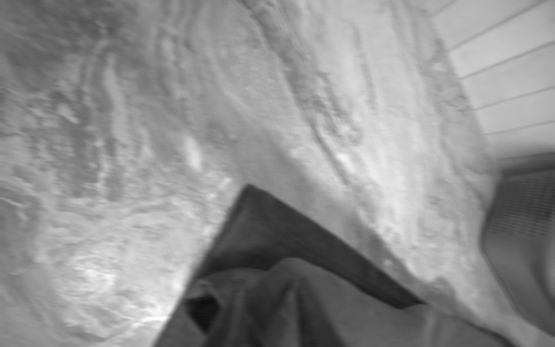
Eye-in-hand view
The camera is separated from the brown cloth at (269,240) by 21.4 centimetres.
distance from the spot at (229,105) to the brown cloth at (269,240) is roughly 14.2 centimetres
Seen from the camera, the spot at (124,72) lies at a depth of 16.9 centimetres.
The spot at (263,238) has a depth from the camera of 21.1 centimetres.
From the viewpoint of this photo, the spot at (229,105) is 20.4 centimetres away.
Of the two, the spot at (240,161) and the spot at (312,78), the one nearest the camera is the spot at (240,161).
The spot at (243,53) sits 21.2 centimetres from the camera.
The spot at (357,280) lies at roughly 25.9 centimetres from the camera.
